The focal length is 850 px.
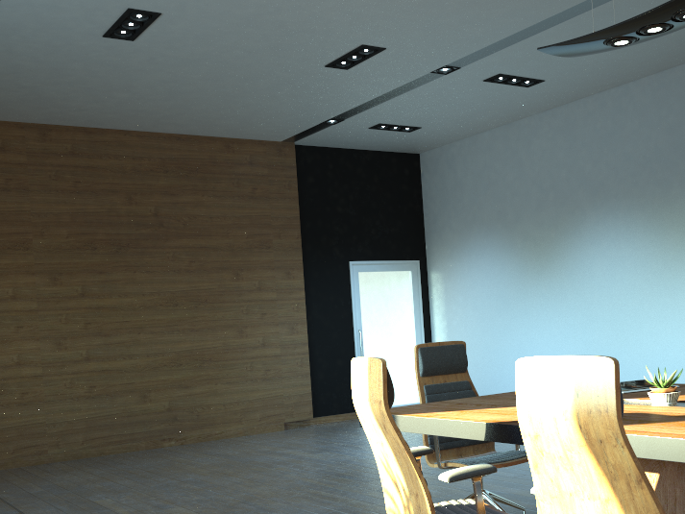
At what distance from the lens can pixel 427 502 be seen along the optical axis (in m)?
3.21

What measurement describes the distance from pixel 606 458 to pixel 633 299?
733cm

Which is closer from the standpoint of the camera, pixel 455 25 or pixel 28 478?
pixel 455 25

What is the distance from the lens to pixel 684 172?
8.79 m

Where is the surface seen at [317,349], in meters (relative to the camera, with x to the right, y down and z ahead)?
(-0.33, 1.23, 11.26)

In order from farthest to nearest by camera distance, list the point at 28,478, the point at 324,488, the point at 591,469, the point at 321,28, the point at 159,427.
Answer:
the point at 159,427
the point at 28,478
the point at 321,28
the point at 324,488
the point at 591,469

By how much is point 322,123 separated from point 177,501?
5.31 metres

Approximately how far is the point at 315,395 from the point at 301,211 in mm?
2434

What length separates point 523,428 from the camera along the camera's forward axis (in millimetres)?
2639

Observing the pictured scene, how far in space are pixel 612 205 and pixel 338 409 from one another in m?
4.42

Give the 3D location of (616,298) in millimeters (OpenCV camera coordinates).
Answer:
(3081, 463, 9502)

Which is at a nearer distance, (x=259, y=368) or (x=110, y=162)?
(x=110, y=162)

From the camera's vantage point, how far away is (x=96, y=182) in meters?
9.85

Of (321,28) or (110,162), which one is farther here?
(110,162)

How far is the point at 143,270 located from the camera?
1002 centimetres

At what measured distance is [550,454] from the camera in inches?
102

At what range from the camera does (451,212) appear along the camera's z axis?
1194 cm

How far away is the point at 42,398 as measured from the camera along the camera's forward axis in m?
9.24

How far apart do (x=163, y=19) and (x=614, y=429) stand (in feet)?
17.9

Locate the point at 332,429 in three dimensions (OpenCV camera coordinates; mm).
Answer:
(-121, 2149, 10453)

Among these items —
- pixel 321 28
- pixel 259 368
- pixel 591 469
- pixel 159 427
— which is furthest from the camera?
pixel 259 368

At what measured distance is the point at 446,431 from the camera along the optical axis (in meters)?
3.86

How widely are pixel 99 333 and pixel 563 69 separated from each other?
5.76 meters
